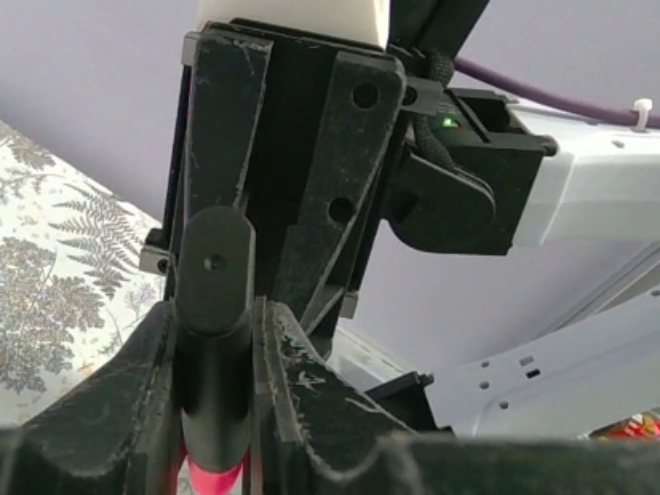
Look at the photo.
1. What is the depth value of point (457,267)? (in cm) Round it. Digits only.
78
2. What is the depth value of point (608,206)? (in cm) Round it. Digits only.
34
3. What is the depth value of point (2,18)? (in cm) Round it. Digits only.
61
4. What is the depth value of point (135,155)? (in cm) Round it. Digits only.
69
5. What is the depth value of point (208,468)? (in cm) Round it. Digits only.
13
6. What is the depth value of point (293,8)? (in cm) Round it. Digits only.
20
